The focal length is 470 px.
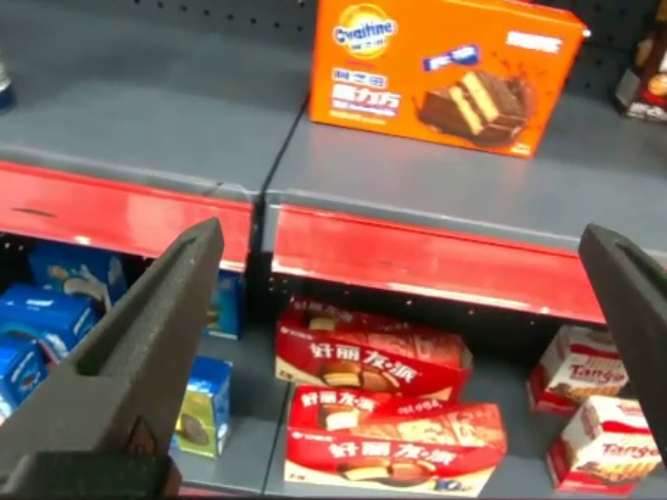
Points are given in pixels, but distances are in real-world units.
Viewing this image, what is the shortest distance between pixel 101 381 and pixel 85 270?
0.605m

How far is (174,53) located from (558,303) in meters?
0.394

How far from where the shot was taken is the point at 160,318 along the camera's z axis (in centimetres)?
9.1

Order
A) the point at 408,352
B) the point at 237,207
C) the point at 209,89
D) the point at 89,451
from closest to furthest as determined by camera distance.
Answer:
the point at 89,451
the point at 237,207
the point at 209,89
the point at 408,352

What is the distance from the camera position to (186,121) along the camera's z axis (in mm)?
349

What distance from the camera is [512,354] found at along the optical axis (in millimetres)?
724

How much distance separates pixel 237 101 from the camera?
38.8 cm

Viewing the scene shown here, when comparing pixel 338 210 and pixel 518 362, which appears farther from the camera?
pixel 518 362

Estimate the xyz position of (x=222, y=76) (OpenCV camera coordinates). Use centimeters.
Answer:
(-9.6, -15.1, 42.3)

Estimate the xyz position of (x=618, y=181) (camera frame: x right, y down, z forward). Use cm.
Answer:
(22.5, -5.4, 35.7)

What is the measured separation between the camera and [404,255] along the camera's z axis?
0.938 feet

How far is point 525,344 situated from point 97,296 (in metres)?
0.624

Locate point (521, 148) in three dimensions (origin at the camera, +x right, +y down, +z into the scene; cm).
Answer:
(14.8, -8.0, 36.3)

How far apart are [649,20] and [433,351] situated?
0.435m

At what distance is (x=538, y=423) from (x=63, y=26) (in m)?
0.729

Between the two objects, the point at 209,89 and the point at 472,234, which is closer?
the point at 472,234

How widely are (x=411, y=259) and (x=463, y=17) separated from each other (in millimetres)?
166

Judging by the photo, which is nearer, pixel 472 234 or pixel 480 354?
pixel 472 234

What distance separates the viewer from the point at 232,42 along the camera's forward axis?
1.633ft

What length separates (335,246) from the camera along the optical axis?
28.5 centimetres

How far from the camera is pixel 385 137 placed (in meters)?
0.365

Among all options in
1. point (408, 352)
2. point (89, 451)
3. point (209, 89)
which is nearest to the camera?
point (89, 451)

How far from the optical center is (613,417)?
0.529 meters
